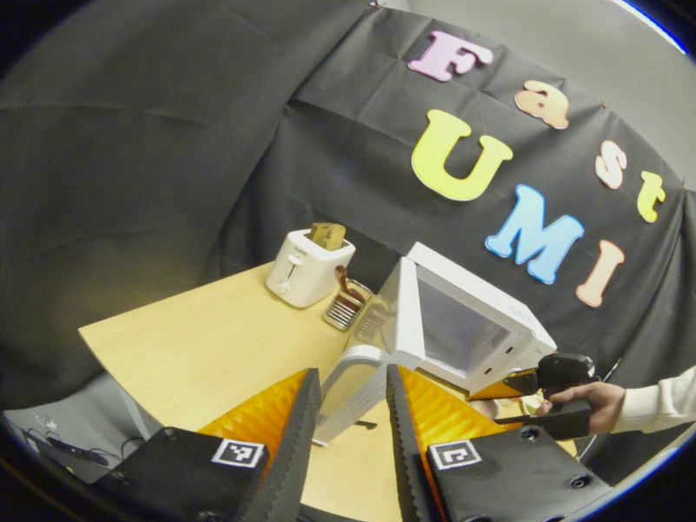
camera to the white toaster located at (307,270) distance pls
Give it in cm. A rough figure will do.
63 centimetres.
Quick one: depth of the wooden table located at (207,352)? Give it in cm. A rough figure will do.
39 centimetres.
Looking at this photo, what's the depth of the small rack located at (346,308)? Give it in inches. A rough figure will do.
26 inches.
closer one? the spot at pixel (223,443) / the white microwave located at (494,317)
The spot at pixel (223,443).
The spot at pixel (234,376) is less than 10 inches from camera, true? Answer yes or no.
No.
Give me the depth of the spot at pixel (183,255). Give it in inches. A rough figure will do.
34 inches.
